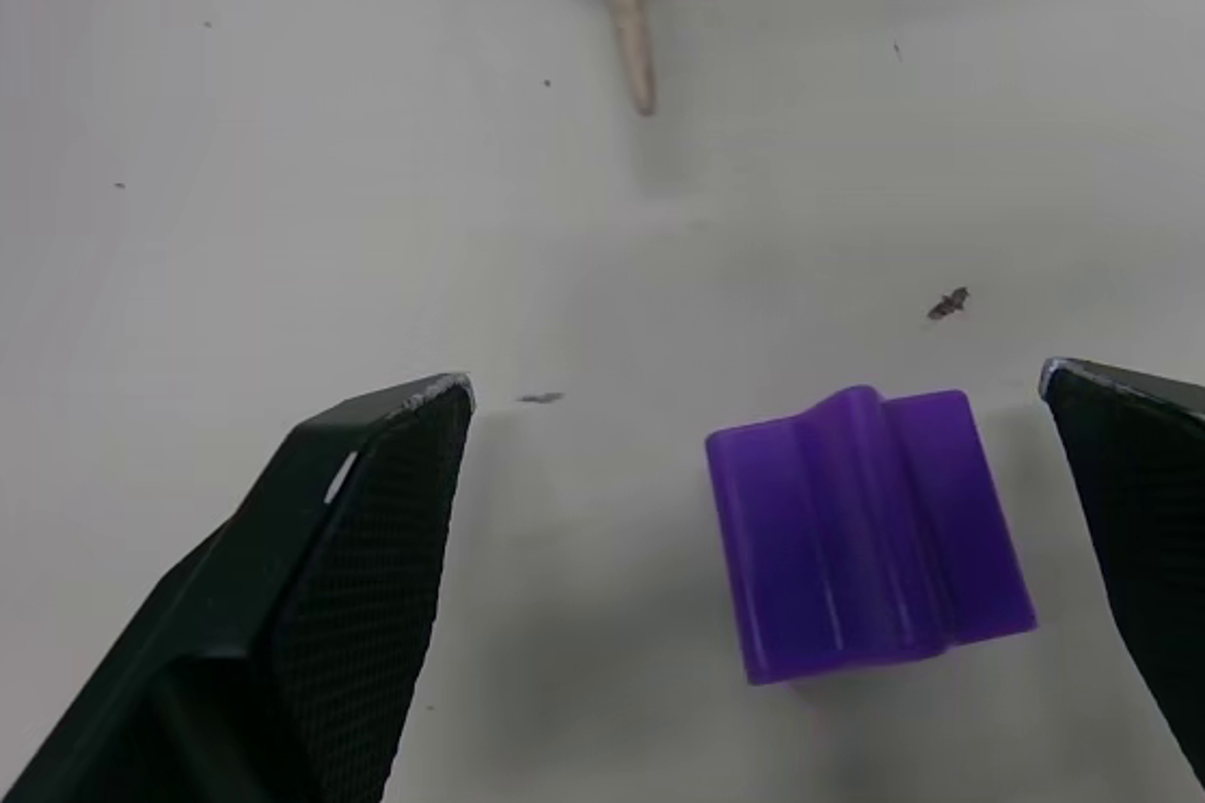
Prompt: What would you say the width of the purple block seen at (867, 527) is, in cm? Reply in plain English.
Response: Measured across, the purple block seen at (867, 527) comes to 3.1 centimetres.

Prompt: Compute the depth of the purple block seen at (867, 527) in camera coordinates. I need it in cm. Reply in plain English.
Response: In this image, the depth of the purple block seen at (867, 527) is roughly 8.6 centimetres.

